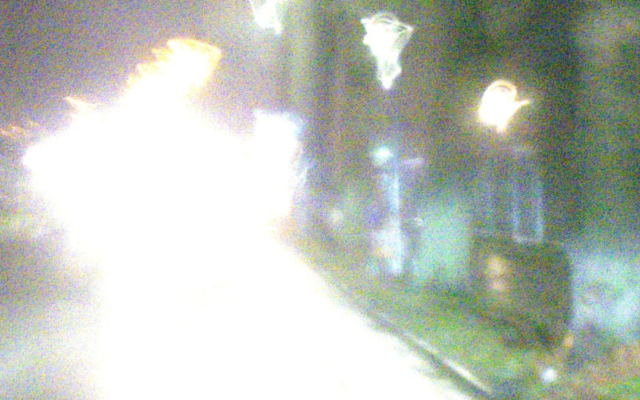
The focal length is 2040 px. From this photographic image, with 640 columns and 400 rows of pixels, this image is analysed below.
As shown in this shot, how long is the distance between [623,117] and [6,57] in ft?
142

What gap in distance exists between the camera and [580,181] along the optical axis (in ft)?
44.3

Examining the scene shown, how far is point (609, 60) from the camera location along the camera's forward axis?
13.6 meters

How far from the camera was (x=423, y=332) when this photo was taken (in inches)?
765

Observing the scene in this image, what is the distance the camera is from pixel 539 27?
75.5 ft

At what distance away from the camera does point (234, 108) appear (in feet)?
253

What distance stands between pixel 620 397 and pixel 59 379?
445 centimetres

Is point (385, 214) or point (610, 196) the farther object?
point (385, 214)

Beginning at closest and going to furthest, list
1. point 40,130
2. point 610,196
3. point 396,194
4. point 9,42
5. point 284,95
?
point 610,196 → point 396,194 → point 9,42 → point 40,130 → point 284,95

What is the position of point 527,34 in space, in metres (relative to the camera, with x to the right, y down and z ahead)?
(2.34, -1.85, 23.11)

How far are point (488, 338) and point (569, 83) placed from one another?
397cm

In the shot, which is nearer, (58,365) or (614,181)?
(614,181)

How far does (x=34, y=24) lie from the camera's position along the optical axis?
2509 inches

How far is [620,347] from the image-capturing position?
1323 centimetres

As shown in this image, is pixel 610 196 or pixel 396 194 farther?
pixel 396 194

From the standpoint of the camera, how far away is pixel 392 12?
36758mm

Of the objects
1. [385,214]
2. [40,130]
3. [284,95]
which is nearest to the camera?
[385,214]

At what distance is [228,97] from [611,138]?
63808mm

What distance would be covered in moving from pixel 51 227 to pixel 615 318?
191 feet

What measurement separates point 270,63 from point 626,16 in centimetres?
6389

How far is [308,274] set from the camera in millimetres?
77379

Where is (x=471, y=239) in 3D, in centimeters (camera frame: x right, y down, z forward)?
(172, 44, 2317)

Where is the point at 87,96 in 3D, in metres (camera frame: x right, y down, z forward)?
(-8.06, -3.57, 70.43)
